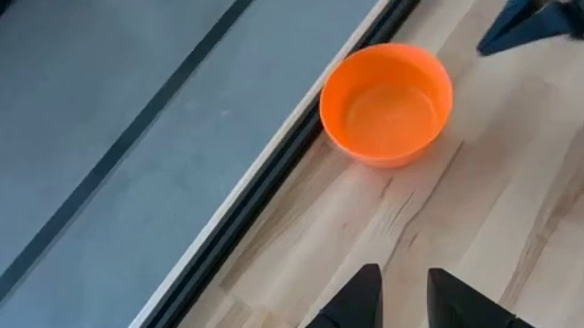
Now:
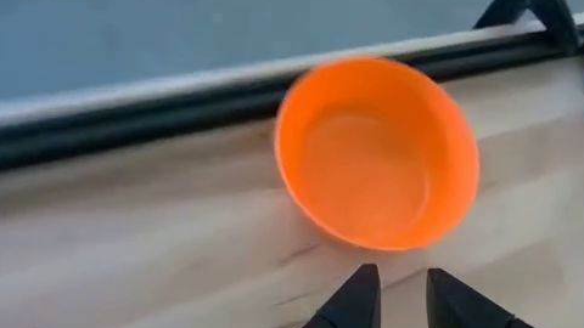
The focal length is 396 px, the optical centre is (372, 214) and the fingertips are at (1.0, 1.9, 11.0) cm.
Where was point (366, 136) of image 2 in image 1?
[379, 100]
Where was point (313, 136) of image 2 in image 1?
[349, 122]
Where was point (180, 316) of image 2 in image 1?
[352, 257]
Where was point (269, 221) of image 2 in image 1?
[359, 182]
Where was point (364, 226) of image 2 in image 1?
[410, 146]
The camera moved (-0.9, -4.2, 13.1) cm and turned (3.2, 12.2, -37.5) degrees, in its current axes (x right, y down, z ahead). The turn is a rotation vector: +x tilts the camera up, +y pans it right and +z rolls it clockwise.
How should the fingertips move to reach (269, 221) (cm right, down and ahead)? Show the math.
Same point in image 1: (359, 182)
Lens distortion: small
Without the rotation = (359, 182) rotated by (-3.2, -12.2, 37.5) degrees = (295, 174)
Parallax in y = 174 − 221 = -47 px
Pixels from centre = 174 − 214 = -40 px
Depth = (focal length × move down − pixels from centre × move ahead) / parallax = (396 × (-4.2) − (-40) × 13.1) / (-47) = (-1663.2 − (-524)) / (-47) = -1139.2 / (-47) = 24.2 cm
Right of the camera = (x − centre x) × depth / focal length = (269 − 372) × 24.2 / 396 = -6.3 cm
Down from the camera = (y − centre y) × depth / focal length = (221 − 214) × 24.2 / 396 = 0.4 cm
From the fingertips = (right, down, depth) − fingertips = (-6.3, 0.4, 24.2) − (1.0, 1.9, 11.0) = (-7.3, -1.5, 13.2) cm
Between the fingers? no
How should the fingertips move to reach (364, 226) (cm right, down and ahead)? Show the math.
Same point in image 1: (410, 146)
Lens distortion: small
Without the rotation = (410, 146) rotated by (-3.2, -12.2, 37.5) degrees = (357, 178)
Parallax in y = 178 − 226 = -48 px
Pixels from centre = 178 − 214 = -36 px
Depth = (focal length × move down − pixels from centre × move ahead) / parallax = (396 × (-4.2) − (-36) × 13.1) / (-48) = (-1663.2 − (-471.6)) / (-48) = -1191.6 / (-48) = 24.8 cm
Right of the camera = (x − centre x) × depth / focal length = (364 − 372) × 24.8 / 396 = -0.5 cm
Down from the camera = (y − centre y) × depth / focal length = (226 − 214) × 24.8 / 396 = 0.8 cm
From the fingertips = (right, down, depth) − fingertips = (-0.5, 0.8, 24.8) − (1.0, 1.9, 11.0) = (-1.5, -1.1, 13.8) cm
Between the fingers? no
